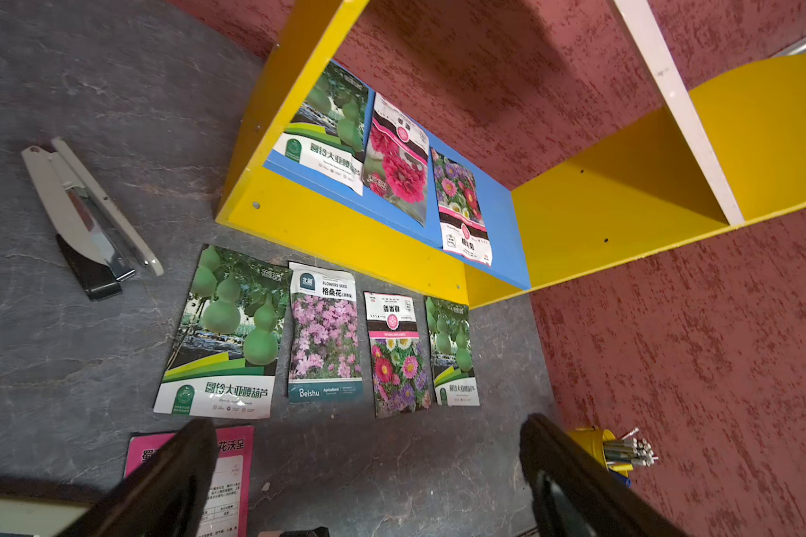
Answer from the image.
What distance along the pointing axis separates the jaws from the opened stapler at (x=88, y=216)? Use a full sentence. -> The approach depth from the fingertips to the opened stapler at (x=88, y=216) is about 222 millimetres.
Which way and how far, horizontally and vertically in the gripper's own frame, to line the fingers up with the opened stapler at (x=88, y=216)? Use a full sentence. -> The sideways and vertical offset from the gripper's axis to the opened stapler at (x=88, y=216) is 265 millimetres to the left and 21 millimetres down.
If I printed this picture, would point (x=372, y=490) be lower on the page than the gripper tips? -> Yes.
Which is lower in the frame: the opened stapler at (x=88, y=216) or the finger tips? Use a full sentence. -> The finger tips are lower in the frame.
